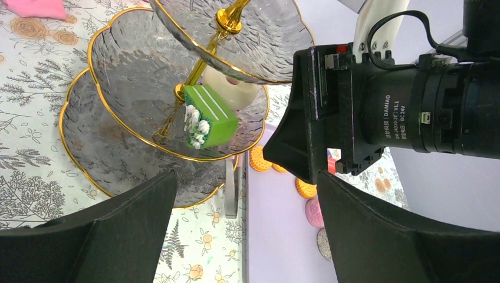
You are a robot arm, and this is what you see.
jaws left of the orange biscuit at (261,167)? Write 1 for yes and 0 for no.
1
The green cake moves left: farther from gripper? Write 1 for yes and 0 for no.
1
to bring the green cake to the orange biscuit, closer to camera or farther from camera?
Farther
